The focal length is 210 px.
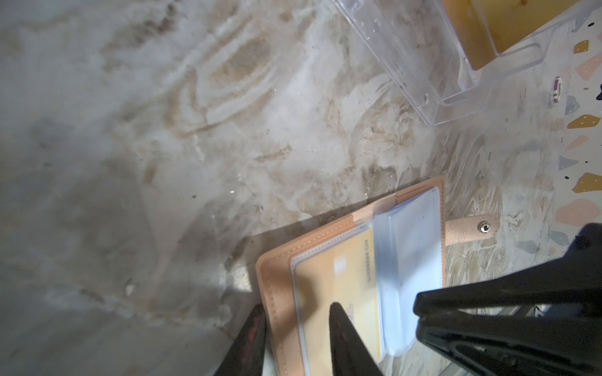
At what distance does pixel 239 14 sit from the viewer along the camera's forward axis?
0.269ft

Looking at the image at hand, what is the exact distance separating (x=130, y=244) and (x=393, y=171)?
0.143 meters

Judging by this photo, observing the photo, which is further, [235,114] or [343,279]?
[343,279]

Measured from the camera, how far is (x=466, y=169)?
0.658ft

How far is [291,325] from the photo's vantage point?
0.099 m

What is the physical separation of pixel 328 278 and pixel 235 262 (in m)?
0.048

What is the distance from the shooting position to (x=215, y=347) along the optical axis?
0.290 feet

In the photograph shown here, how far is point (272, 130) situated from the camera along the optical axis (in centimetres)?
9.3

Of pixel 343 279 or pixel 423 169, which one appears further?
pixel 423 169

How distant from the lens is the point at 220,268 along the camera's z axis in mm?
87

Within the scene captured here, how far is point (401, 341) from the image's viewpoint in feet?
0.458

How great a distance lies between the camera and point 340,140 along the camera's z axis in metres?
0.115

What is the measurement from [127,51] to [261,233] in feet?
0.244

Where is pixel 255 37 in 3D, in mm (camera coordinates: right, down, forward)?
(-17, -61, 86)

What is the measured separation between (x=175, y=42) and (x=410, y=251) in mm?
162

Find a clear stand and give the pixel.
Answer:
(423, 81)

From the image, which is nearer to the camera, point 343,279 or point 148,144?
point 148,144

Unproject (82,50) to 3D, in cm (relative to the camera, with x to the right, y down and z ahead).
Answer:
(-6.1, -4.0, 6.1)
